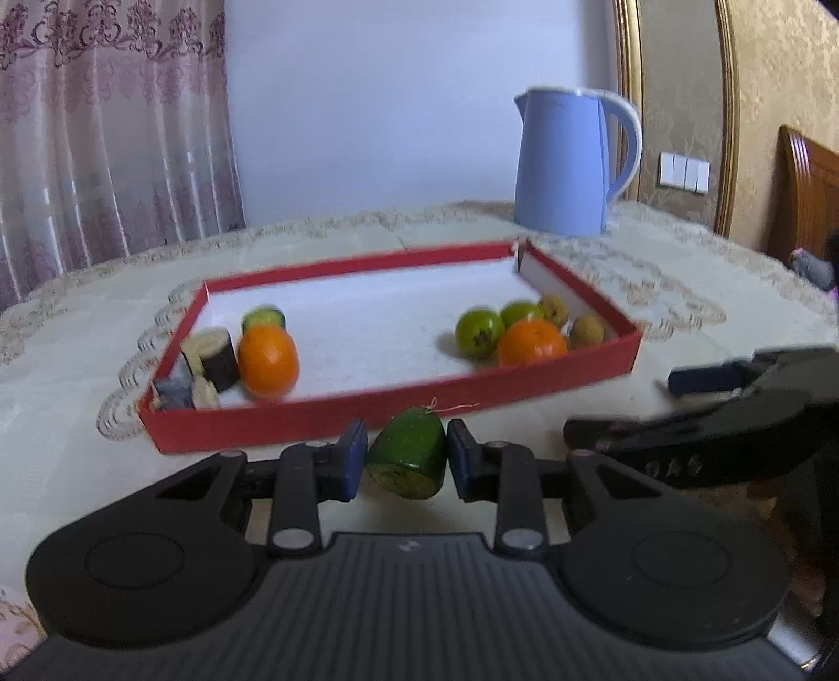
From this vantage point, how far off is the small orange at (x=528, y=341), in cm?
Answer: 22.4
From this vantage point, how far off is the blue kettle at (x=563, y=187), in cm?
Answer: 51.5
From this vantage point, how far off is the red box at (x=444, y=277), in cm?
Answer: 37.4
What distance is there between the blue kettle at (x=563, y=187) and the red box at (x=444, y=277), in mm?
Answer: 287
